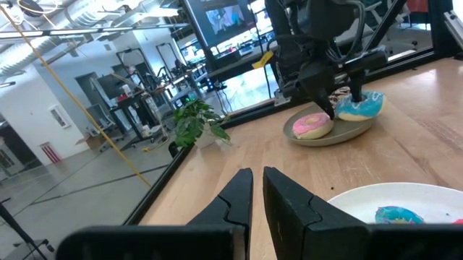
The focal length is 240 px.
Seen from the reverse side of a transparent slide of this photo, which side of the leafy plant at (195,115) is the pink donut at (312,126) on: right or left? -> left
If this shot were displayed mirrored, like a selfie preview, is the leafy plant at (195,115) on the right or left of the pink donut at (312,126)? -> right
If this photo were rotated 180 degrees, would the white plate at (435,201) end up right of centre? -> no
